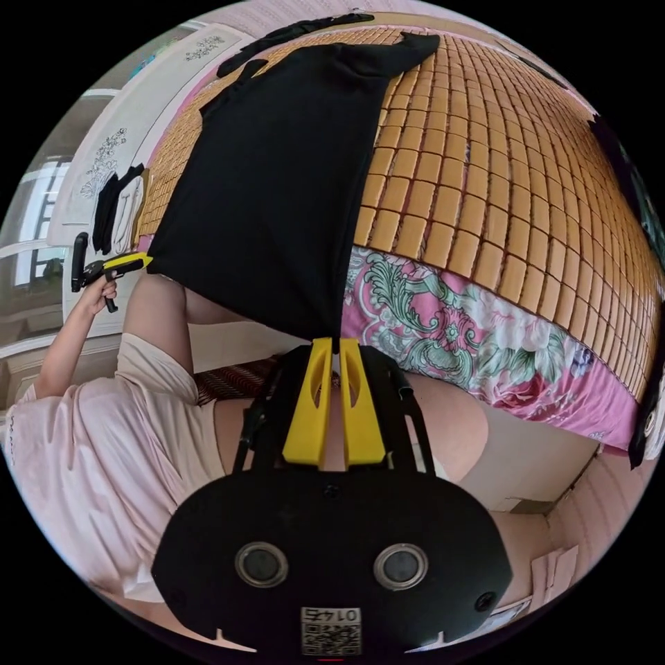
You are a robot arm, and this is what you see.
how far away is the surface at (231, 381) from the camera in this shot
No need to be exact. 501 mm
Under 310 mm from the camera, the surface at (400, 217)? yes
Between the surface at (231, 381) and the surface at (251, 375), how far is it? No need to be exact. 74 mm
